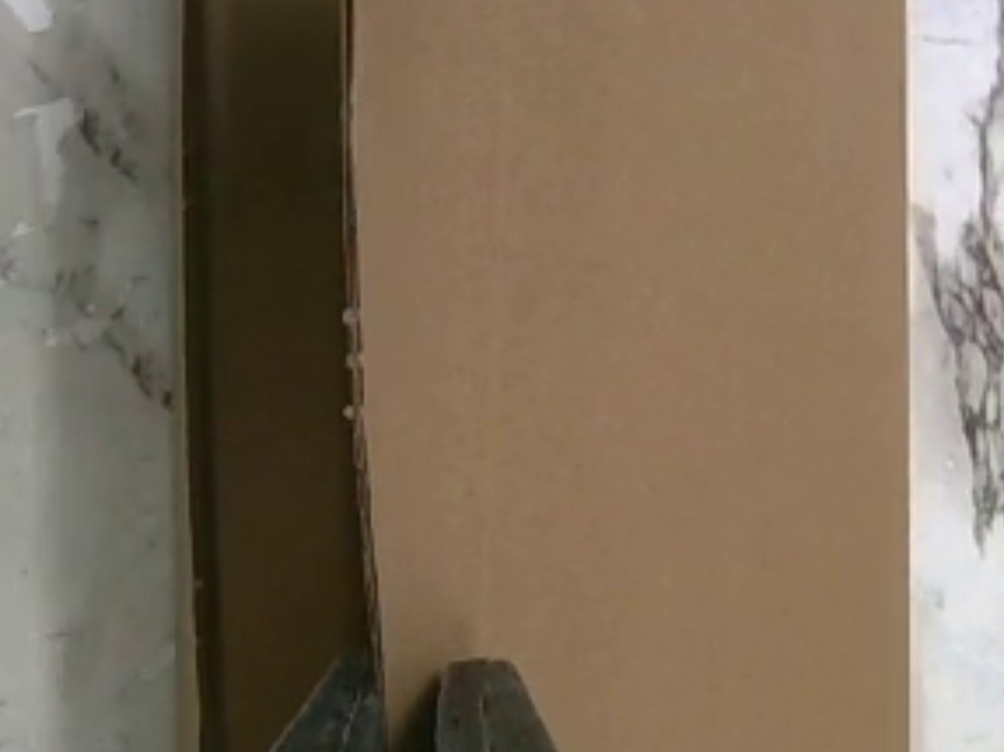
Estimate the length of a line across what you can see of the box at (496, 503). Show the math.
Actual span ≈ 12.9 cm
Endpoints: (183, 503), (907, 503)
Span in the image = 907 − 183 = 724 px
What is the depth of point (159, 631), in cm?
23.2
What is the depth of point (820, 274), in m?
0.22
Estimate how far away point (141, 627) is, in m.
0.23
